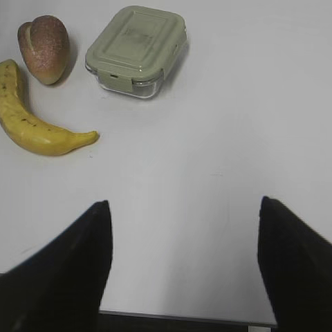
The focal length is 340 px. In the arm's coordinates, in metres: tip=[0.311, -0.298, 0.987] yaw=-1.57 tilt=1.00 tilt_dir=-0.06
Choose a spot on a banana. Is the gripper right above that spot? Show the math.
Banana: at (23, 117)
Going straight down, the gripper lands at: (159, 316)
Error right in the picture ≈ -0.160 m
Error up in the picture ≈ 0.206 m
Picture right, in the arm's axes = (cos(yaw), sin(yaw)) = (cos(-1.57), sin(-1.57)) = (0.001, -1.000)
Picture up, in the arm's axes = (-sin(yaw), cos(yaw)) = (1.000, 0.001)
Move = error right × picture right + error up × picture up = -0.160 × (0.001, -1.000) + 0.206 × (1.000, 0.001) = (0.206, 0.160) m
Goal = tip + move = (0.311, -0.298) + (0.206, 0.160) = (0.517, -0.138) m
Distance to move = √(0.206² + 0.160²) = 0.261 m
Lined up (within 0.02 m)? 0.261 ≥ 0.02, so no
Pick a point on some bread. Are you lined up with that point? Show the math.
Bread: at (46, 47)
Going straight down, the gripper lands at: (159, 316)
Error right in the picture ≈ -0.155 m
Error up in the picture ≈ 0.314 m
Picture right, in the arm's axes = (cos(yaw), sin(yaw)) = (cos(-1.57), sin(-1.57)) = (0.001, -1.000)
Picture up, in the arm's axes = (-sin(yaw), cos(yaw)) = (1.000, 0.001)
Move = error right × picture right + error up × picture up = -0.155 × (0.001, -1.000) + 0.314 × (1.000, 0.001) = (0.314, 0.155) m
Goal = tip + move = (0.311, -0.298) + (0.314, 0.155) = (0.625, -0.143) m
Distance to move = √(0.314² + 0.155²) = 0.350 m
Lined up (within 0.02 m)? 0.350 ≥ 0.02, so no
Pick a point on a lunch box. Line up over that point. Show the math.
Lunch box: at (137, 48)
Going straight down, the gripper lands at: (159, 316)
Error right in the picture ≈ -0.037 m
Error up in the picture ≈ 0.303 m
Picture right, in the arm's axes = (cos(yaw), sin(yaw)) = (cos(-1.57), sin(-1.57)) = (0.001, -1.000)
Picture up, in the arm's axes = (-sin(yaw), cos(yaw)) = (1.000, 0.001)
Move = error right × picture right + error up × picture up = -0.037 × (0.001, -1.000) + 0.303 × (1.000, 0.001) = (0.303, 0.037) m
Goal = tip + move = (0.311, -0.298) + (0.303, 0.037) = (0.614, -0.261) m
Distance to move = √(0.303² + 0.037²) = 0.305 m
Lined up before the move (within 0.02 m)? 0.305 ≥ 0.02, so no
